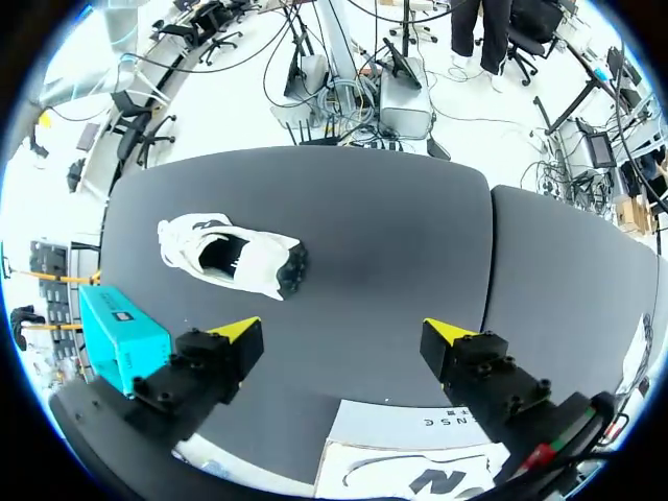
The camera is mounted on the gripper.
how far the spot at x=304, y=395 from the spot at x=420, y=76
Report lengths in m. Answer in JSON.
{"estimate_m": 1.195}

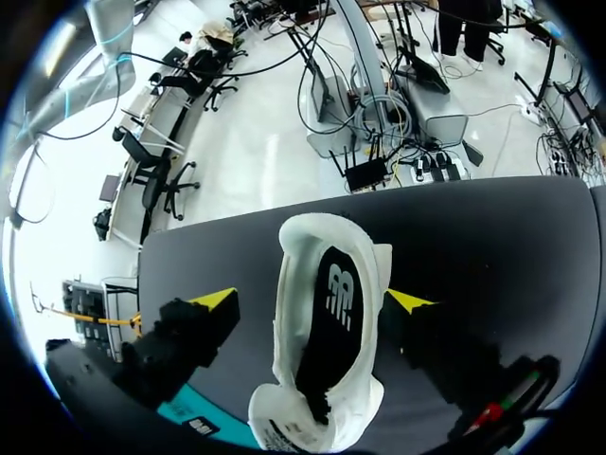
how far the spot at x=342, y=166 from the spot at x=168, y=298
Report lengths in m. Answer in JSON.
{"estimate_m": 0.934}

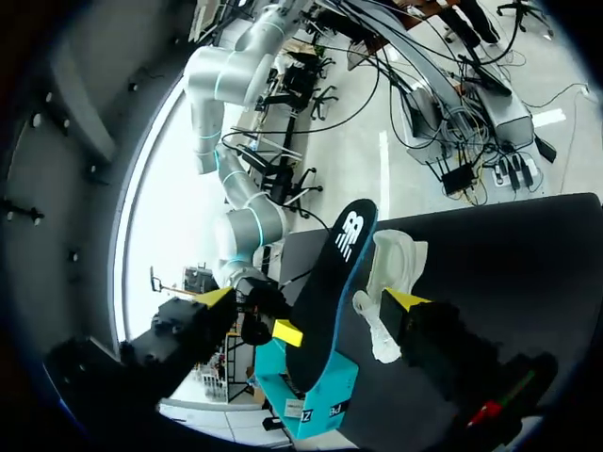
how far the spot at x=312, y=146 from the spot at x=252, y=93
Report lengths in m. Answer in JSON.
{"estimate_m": 2.681}

